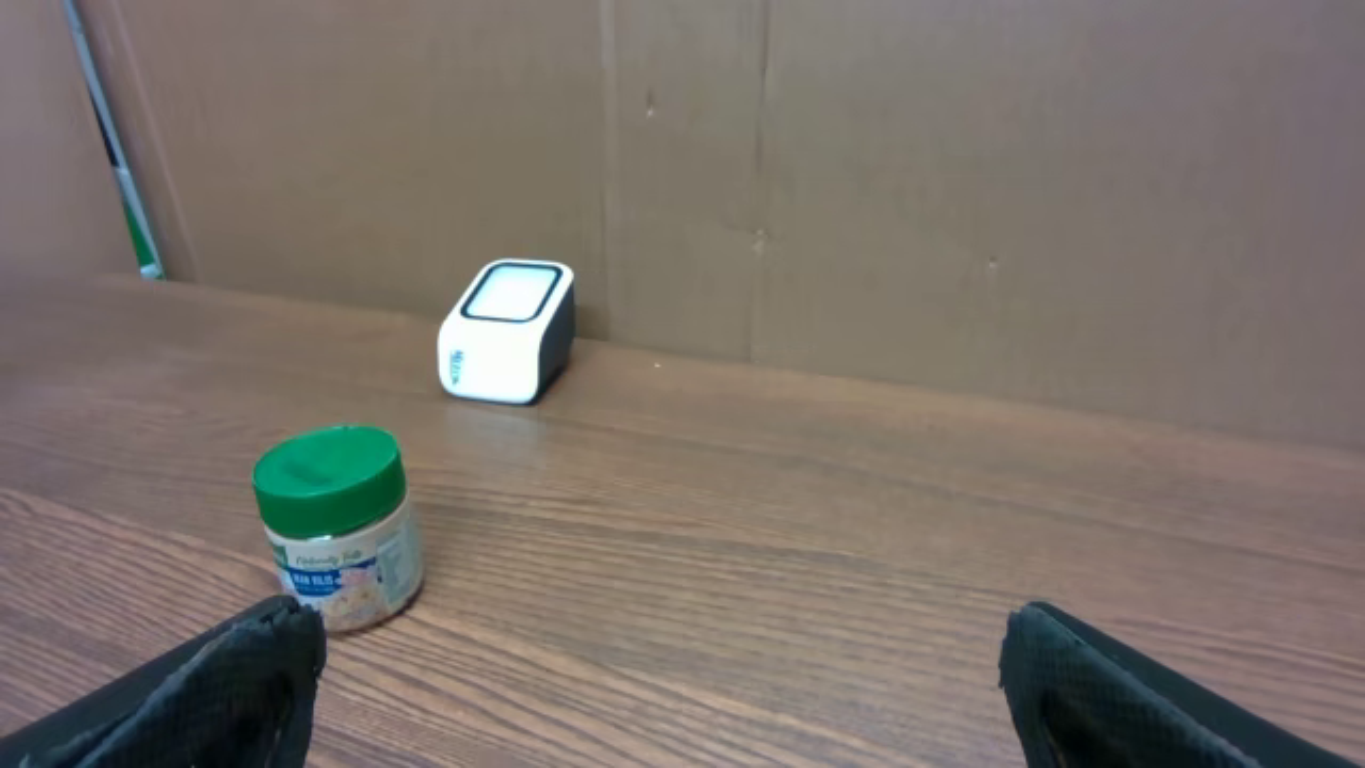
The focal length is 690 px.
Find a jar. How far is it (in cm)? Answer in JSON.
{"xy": [329, 478], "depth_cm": 31.7}
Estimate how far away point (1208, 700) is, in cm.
6.6
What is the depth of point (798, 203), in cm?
58.7
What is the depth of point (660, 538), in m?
0.412
